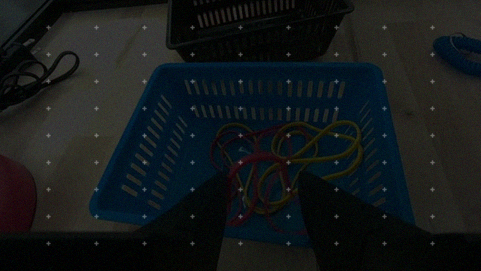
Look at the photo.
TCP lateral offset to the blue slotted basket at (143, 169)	left: 2.9 inches
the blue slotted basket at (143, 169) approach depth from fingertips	1.7 inches
